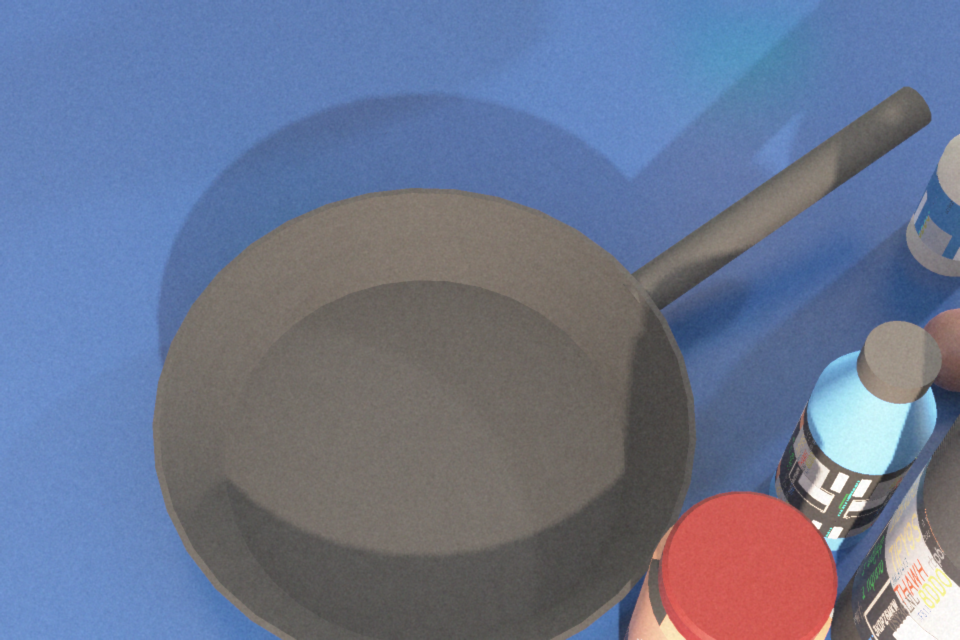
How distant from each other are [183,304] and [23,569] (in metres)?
0.15

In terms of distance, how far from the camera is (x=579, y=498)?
726 millimetres

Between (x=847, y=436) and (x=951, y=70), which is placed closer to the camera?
(x=847, y=436)

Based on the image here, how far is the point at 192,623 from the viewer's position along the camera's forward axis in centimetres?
69.4

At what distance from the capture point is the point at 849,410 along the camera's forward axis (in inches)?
24.82

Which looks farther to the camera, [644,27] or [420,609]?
[644,27]

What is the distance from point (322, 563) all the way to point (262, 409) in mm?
83

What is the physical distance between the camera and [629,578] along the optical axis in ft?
2.18

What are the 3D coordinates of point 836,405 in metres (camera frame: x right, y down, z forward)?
(0.143, 0.034, 0.636)

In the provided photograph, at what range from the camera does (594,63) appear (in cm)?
85.9

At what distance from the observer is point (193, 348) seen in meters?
0.72

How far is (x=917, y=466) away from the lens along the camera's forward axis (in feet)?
2.44

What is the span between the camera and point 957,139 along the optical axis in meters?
0.75

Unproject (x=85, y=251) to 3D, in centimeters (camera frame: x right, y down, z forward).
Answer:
(-19.7, -3.4, 78.8)

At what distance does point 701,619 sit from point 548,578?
0.475 feet

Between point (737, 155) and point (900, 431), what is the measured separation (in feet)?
0.80
